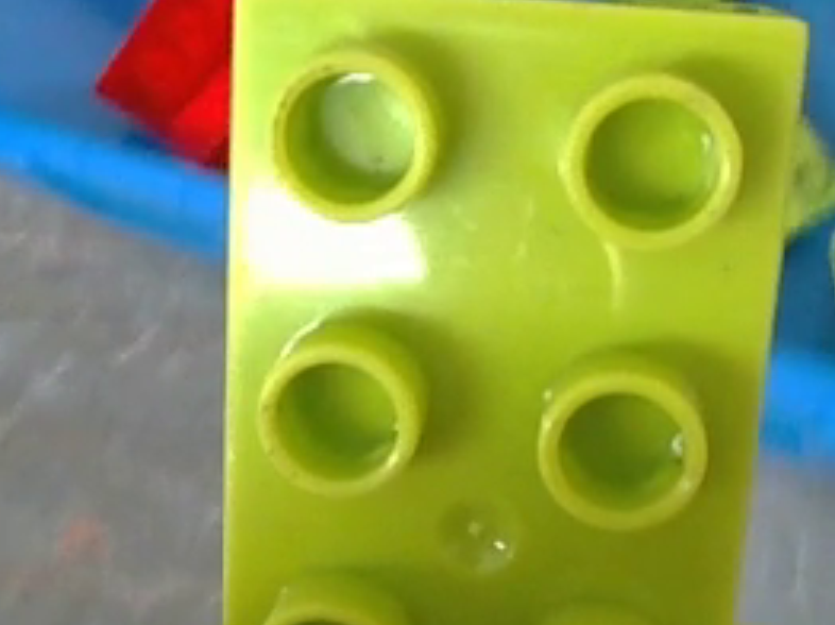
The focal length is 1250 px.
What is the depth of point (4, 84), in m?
0.36
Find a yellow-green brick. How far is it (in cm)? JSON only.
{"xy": [511, 202], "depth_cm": 7.3}
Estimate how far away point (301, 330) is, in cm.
7.7
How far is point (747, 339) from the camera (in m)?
0.07
